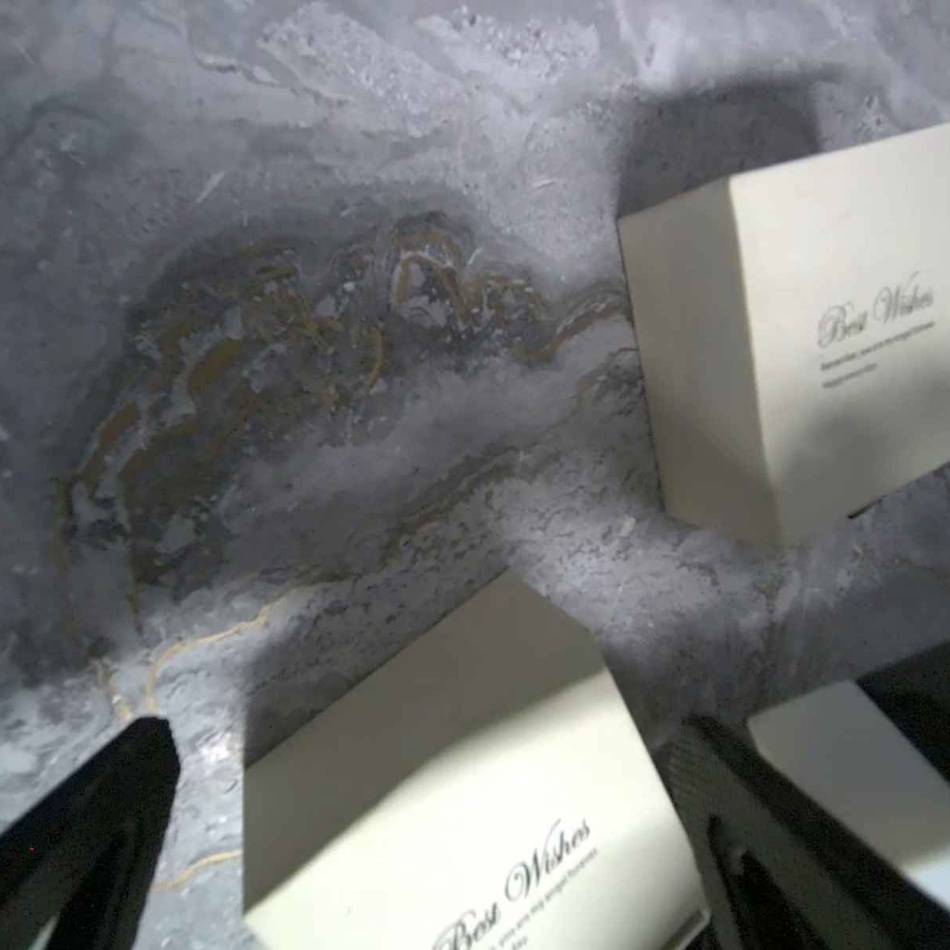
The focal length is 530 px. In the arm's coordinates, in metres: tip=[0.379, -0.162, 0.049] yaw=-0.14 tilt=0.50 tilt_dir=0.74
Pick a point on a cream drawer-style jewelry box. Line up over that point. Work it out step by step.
Cream drawer-style jewelry box: pixel (806, 298)
Where the gripper would land: (386, 670)
Offset right in the image ≈ 0.088 m
Offset up in the image ≈ 0.079 m
Image right, in the arm's axes = (cos(yaw), sin(yaw)) = (cos(-0.14), sin(-0.14)) = (0.990, -0.140)
Image up, in the arm's axes = (-sin(yaw), cos(yaw)) = (0.140, 0.990)
Move = offset right * image right + offset up * image up = 0.088 * (0.990, -0.140) + 0.079 * (0.140, 0.990) = (0.098, 0.066) m
Goal = tip + move = (0.379, -0.162) + (0.098, 0.066) = (0.477, -0.096) m
Distance to move = sqrt(0.098^2 + 0.066^2) = 0.118 m
Lined up to begin with (within 0.02 m)? 0.118 >= 0.02, so no
